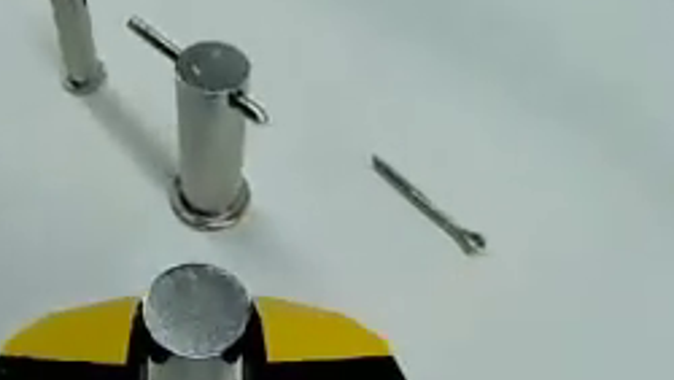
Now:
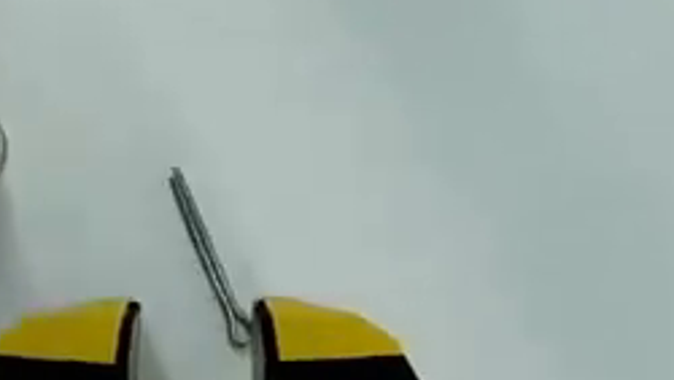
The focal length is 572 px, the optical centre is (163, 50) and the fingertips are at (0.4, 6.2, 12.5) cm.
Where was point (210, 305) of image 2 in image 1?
[446, 238]
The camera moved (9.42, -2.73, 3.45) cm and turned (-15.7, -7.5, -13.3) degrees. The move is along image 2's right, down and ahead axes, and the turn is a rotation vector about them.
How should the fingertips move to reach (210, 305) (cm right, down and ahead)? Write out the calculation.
Match in image 1: (446, 238)
Lens distortion: too large to triangulate
Estimated depth ≈ 14.0 cm
Right of the camera ≈ 1.2 cm
Down from the camera ≈ 6.8 cm
From the fingertips = (right, down, depth) − fingertips = (1.2, 6.8, 14.0) − (0.4, 6.2, 12.5) = (0.8, 0.6, 1.5) cm
If I closed now, would that point be between the fingertips? maybe
